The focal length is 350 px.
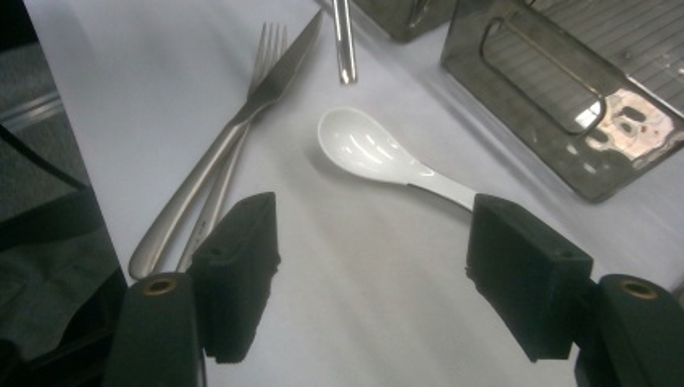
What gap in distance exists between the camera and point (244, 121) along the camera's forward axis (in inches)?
9.03

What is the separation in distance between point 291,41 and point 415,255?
19.7 centimetres

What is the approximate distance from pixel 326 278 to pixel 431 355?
6.7 cm

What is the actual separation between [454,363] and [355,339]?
0.165ft

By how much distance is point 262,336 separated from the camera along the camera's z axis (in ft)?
0.592

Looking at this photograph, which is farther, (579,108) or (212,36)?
(212,36)

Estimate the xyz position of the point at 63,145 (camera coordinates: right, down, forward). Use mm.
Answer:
(-768, -132, 961)

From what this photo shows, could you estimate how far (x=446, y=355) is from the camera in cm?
17.6

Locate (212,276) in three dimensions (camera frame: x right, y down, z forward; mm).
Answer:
(-25, 16, 67)

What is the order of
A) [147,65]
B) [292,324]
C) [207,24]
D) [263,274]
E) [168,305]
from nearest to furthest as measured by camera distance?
1. [168,305]
2. [263,274]
3. [292,324]
4. [147,65]
5. [207,24]

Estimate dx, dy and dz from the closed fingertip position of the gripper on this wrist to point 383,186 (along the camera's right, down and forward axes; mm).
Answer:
(17, -11, 109)

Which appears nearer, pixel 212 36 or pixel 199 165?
pixel 199 165

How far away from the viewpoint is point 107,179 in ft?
0.730

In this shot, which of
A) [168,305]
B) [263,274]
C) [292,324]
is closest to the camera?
[168,305]

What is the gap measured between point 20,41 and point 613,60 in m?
1.330

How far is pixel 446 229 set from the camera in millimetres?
208

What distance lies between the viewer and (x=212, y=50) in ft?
0.908

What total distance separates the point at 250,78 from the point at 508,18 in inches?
6.94

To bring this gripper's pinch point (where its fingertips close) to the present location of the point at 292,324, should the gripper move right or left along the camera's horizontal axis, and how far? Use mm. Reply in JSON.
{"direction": "left", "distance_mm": 34}

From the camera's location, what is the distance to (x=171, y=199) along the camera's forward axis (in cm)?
20.9

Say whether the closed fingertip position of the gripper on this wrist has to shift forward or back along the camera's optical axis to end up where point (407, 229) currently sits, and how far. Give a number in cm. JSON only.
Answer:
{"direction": "forward", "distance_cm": 9.5}

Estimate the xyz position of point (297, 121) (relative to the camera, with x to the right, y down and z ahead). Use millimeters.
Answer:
(-31, -50, 245)

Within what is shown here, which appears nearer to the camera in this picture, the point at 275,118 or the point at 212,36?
the point at 275,118

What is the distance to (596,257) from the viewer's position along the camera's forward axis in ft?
0.654

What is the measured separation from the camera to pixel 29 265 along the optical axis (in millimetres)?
250

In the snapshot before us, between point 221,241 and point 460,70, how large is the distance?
0.758ft

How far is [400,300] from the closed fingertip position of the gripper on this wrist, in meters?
0.095
